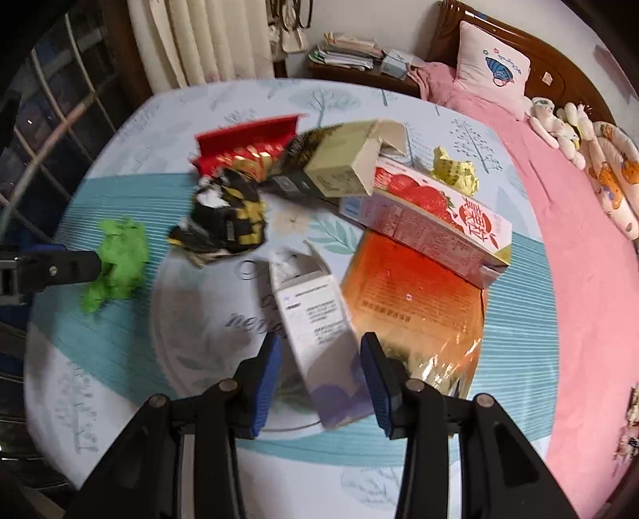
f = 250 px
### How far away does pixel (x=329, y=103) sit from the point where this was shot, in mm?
273 millimetres or so.

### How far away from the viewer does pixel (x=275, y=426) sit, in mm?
Pixel (x=275, y=426) sits about 141 millimetres away.

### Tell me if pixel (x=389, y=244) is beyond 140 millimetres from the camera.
Yep.

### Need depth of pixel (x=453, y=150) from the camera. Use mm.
That's 252 millimetres.

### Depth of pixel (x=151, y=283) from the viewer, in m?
About 0.172 metres.

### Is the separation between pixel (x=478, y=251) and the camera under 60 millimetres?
Nope.

